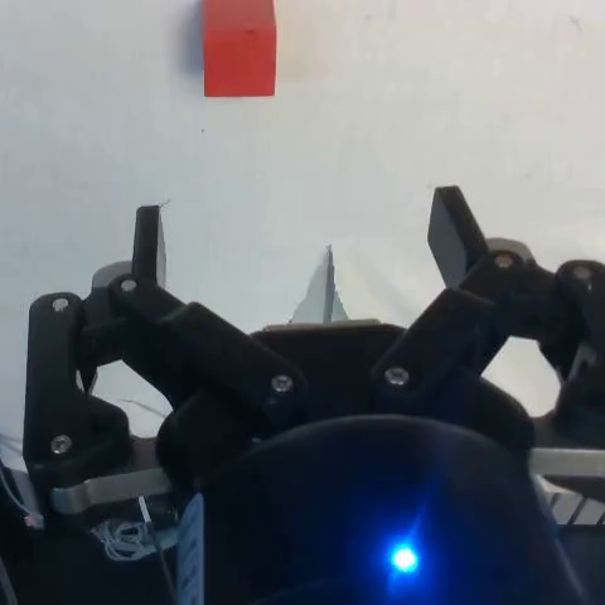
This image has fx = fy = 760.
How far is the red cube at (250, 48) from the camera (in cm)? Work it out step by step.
Actual span ~ 4.8 cm
Opposite edges: (203, 48), (276, 48)
Span in pixels = 276 - 203 = 73 px
Distance from the camera = focal length * actual span / span in pixels = 760 * 4.8 / 73 = 50.0 cm
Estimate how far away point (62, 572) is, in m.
1.164
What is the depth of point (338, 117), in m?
0.598
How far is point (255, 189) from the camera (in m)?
0.649
